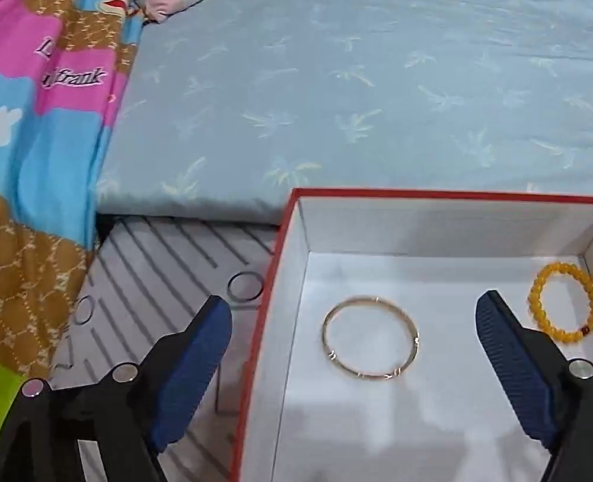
The striped mat at 161,268 further away than the red box at 446,196?
a) Yes
b) No
-> a) Yes
Estimate how far the striped mat at 161,268 lies from the red box at 446,196 in the physical scene.
a) 5.8 centimeters
b) 11.2 centimeters
c) 21.5 centimeters
-> c) 21.5 centimeters
Tell me the distance from the camera to the spot at 492,468.
a) 15.6 centimeters
b) 8.9 centimeters
c) 5.1 centimeters
d) 2.9 centimeters
-> a) 15.6 centimeters
Depth of the spot at 385,348 from the viewer?
a) 13.6 centimeters
b) 21.5 centimeters
c) 54.1 centimeters
d) 34.1 centimeters
-> b) 21.5 centimeters
depth from camera for the spot at 204,334
a) 17.3 centimeters
b) 9.9 centimeters
c) 30.1 centimeters
-> b) 9.9 centimeters
What distance separates the spot at 219,323 from the camera?
a) 11.0 centimeters
b) 21.2 centimeters
-> a) 11.0 centimeters
How far off is the spot at 385,348 from the spot at 200,324?
a) 14.7 centimeters
b) 24.0 centimeters
-> a) 14.7 centimeters
